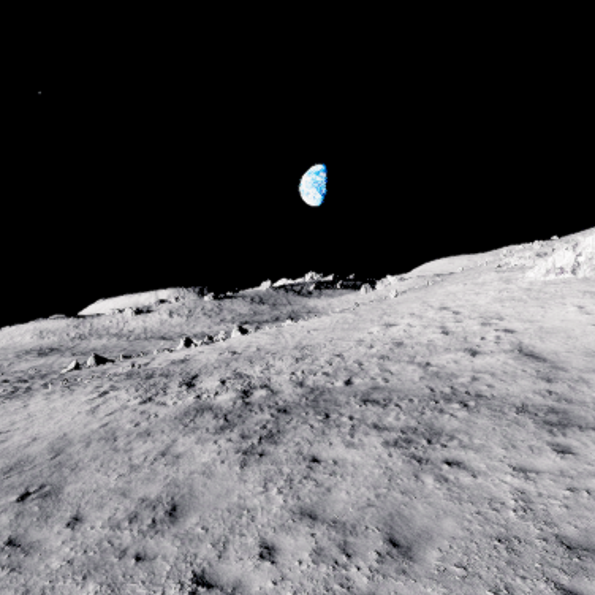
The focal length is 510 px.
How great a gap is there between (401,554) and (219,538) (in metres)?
2.91

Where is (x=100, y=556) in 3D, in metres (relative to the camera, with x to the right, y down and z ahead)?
(-3.19, 4.15, 8.22)

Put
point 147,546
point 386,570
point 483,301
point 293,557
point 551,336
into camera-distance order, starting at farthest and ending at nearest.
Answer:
point 483,301, point 551,336, point 147,546, point 293,557, point 386,570

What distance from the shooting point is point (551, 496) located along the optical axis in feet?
27.8

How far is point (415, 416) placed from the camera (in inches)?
504

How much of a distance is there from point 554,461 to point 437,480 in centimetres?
211

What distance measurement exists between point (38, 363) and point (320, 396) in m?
70.6

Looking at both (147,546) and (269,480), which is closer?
(147,546)

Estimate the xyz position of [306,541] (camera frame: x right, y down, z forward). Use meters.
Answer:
(0.10, 3.74, 8.01)

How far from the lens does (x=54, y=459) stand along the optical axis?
1356cm

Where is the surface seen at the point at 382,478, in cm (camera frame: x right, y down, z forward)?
(155, 340, 982)

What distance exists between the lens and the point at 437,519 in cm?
825

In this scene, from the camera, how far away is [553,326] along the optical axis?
744 inches

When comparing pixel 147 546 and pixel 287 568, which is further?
pixel 147 546

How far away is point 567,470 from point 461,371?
7027 millimetres

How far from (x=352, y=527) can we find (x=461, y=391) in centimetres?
697

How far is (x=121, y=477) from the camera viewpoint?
1156cm

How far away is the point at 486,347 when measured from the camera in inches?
732

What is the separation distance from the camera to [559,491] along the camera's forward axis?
8.58 metres

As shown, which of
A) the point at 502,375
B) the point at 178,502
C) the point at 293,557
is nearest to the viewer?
the point at 293,557

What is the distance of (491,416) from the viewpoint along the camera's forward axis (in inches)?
473

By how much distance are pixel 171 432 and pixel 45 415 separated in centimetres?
888

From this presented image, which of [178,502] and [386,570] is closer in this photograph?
[386,570]
